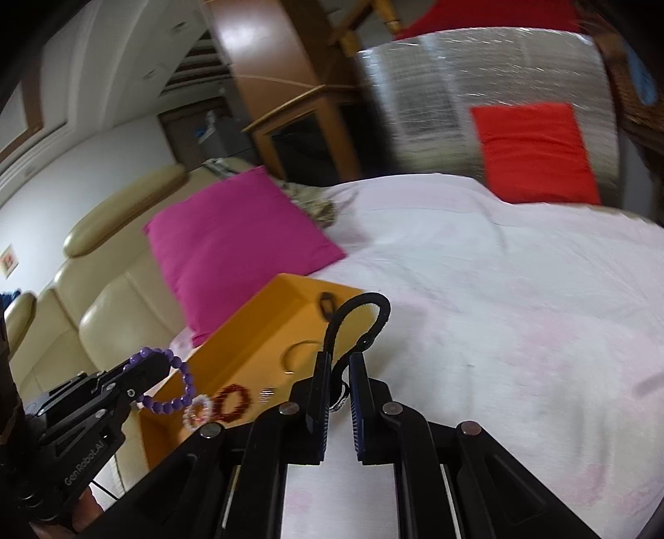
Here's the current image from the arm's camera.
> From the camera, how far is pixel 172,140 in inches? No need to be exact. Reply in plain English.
124 in or so.
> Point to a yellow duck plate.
I'd need a view that shows the yellow duck plate, and this one doesn't.
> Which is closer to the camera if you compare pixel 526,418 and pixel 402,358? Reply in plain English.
Pixel 526,418 is nearer the lens.
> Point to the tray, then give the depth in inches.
257,324, 17 in
